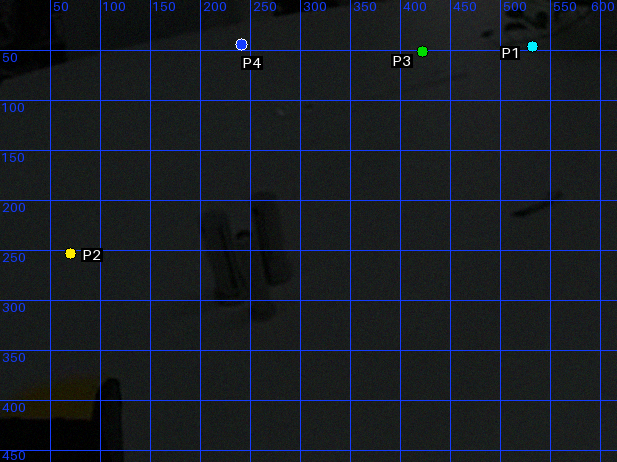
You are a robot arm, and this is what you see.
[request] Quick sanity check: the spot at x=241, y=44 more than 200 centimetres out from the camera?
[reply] No
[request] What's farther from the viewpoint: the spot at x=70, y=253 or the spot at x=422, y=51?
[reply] spot at x=422, y=51
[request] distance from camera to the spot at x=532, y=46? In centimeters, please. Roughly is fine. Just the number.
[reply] 82
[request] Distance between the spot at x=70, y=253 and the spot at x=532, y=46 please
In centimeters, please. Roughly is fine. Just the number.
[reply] 83
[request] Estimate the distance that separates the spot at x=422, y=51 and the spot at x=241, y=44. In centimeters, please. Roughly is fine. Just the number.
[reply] 37
